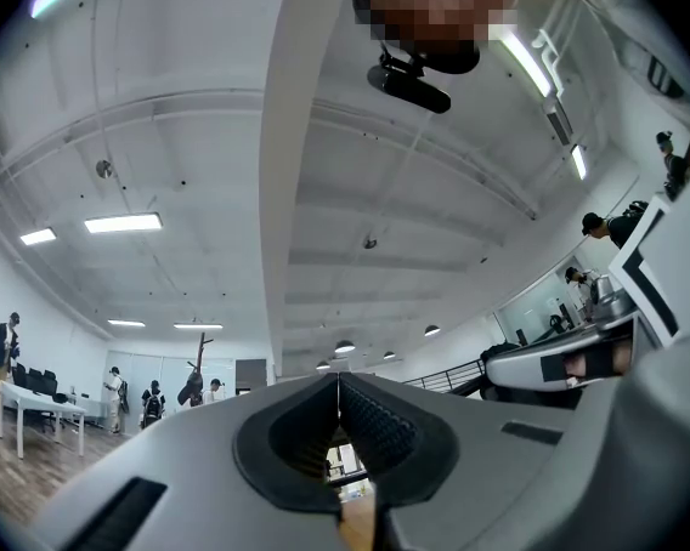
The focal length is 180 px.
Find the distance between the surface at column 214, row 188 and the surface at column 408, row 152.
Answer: Roughly 108.5 inches.
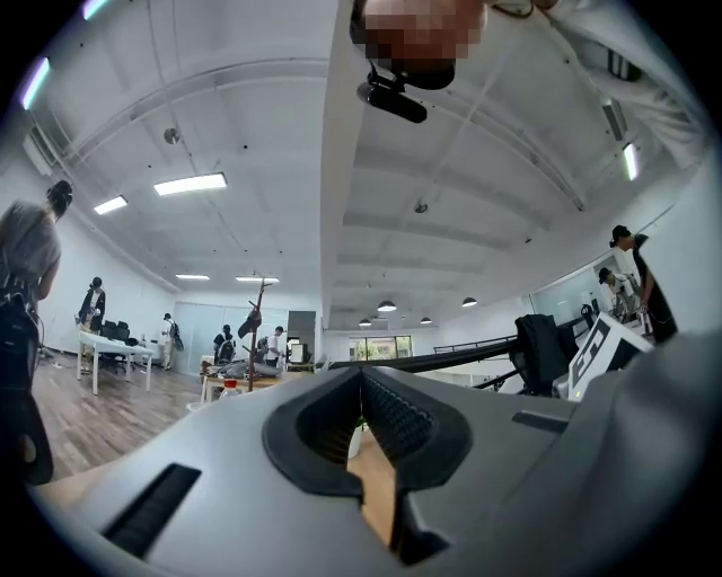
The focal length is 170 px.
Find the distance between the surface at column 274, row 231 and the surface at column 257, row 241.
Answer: Roughly 28.8 inches.
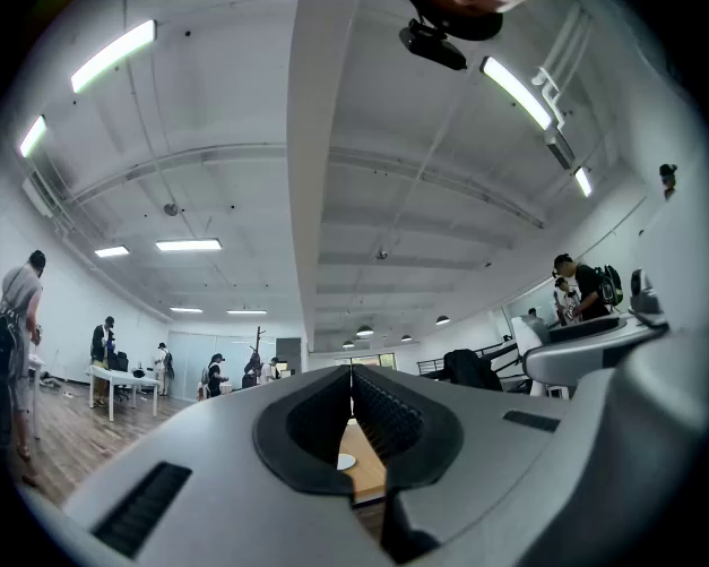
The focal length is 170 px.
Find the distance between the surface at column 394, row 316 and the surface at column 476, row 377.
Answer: Roughly 258.9 inches.
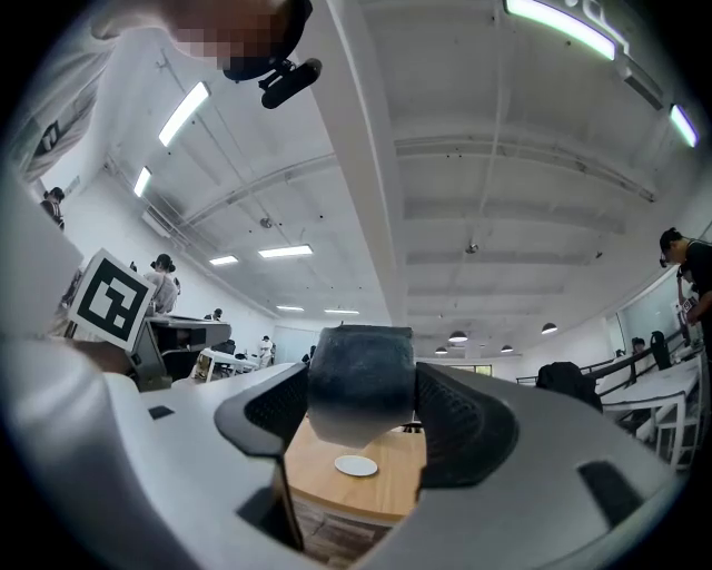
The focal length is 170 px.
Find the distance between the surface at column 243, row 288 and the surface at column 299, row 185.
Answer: Roughly 202.7 inches.
